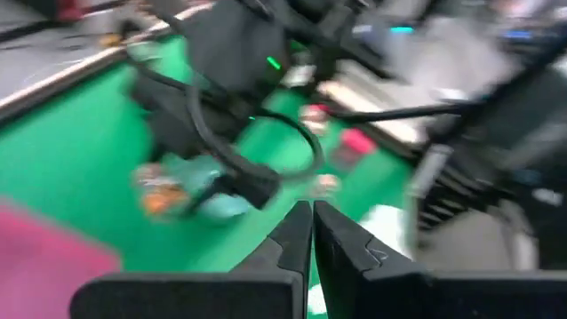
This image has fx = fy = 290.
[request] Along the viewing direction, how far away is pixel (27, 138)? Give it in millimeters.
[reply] Roughly 421mm from the viewpoint.
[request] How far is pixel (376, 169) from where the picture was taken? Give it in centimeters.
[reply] About 73.9cm from the camera.
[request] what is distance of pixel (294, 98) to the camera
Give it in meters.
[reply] Depth: 0.774m.
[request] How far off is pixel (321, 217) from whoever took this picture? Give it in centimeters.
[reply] That's 9.0cm.
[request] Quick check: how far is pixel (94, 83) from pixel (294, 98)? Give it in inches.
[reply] approx 17.7in
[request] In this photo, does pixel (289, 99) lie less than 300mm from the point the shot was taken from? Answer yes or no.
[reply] No.
